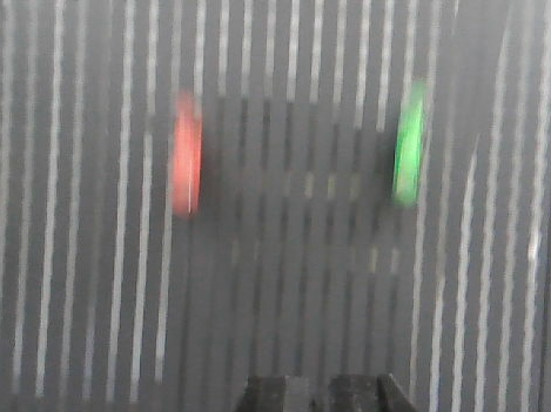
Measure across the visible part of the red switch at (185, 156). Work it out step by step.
True size ≈ 8.5 cm
Endpoints: (183, 215), (189, 94)
Size in the image = √((189 - 183)² + (215 - 94)²) = 121 px
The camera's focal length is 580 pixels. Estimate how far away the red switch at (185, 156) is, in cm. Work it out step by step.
Depth = focal length × true size / size in the image = 580 × 8.5 / 121 = 40.7 cm
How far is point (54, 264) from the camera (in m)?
0.41
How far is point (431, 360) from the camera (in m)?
0.41
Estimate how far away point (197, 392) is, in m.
0.41
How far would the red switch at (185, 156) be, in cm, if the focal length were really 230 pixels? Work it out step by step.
Depth = focal length × true size / size in the image = 230 × 8.5 / 121 = 16.2 cm
